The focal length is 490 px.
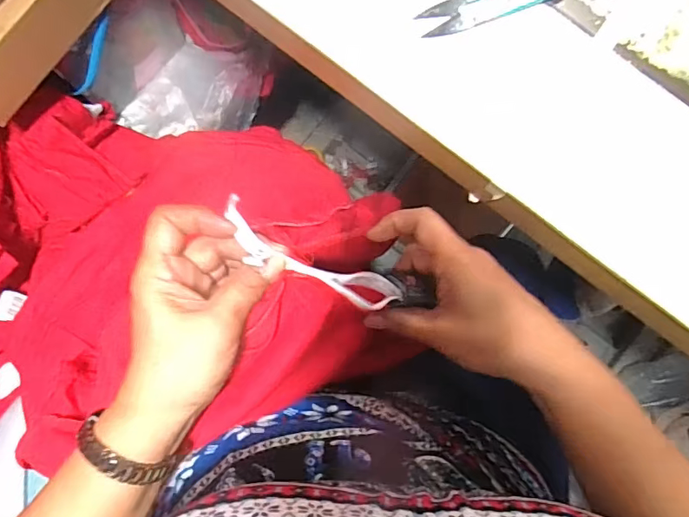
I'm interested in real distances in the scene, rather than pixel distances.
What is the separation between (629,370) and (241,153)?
87.0cm

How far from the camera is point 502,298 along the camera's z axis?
0.966 ft

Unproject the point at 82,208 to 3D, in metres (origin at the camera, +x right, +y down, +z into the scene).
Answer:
(-0.307, -0.058, 0.565)

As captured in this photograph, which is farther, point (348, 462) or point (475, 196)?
point (475, 196)

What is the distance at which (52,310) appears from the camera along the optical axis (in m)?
0.481

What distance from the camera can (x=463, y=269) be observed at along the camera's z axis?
304 millimetres

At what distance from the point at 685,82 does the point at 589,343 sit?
804mm

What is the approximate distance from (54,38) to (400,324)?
0.437m

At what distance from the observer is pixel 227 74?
2.108ft

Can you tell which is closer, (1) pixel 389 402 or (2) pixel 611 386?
(2) pixel 611 386

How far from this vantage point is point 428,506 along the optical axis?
0.245 metres

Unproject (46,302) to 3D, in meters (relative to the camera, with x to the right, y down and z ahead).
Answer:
(-0.304, 0.045, 0.487)

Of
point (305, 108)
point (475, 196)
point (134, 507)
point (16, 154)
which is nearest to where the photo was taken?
point (134, 507)

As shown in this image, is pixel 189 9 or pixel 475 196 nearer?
pixel 475 196

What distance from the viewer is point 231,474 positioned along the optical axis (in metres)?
0.322

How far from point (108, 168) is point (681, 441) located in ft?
3.450

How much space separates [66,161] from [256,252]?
0.387m

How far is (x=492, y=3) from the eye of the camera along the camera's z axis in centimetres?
32.9

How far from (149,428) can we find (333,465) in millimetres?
124

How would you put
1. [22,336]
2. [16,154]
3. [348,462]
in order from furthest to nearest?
1. [16,154]
2. [22,336]
3. [348,462]

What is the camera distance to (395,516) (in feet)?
0.767

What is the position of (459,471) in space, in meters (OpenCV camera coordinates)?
(0.077, 0.144, 0.332)

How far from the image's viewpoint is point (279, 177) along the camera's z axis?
50.2 cm
